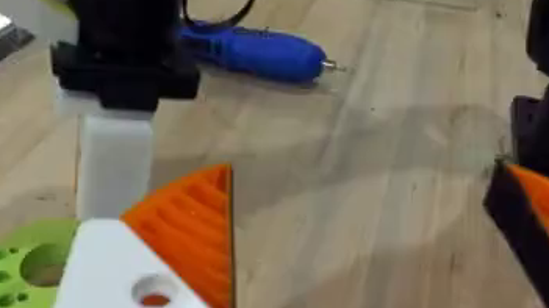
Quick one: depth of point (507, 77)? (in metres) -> 0.636
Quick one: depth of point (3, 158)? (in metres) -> 0.446
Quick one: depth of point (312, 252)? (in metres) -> 0.396
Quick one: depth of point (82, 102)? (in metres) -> 0.243
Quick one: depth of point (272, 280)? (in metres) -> 0.372
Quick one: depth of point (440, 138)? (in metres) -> 0.530
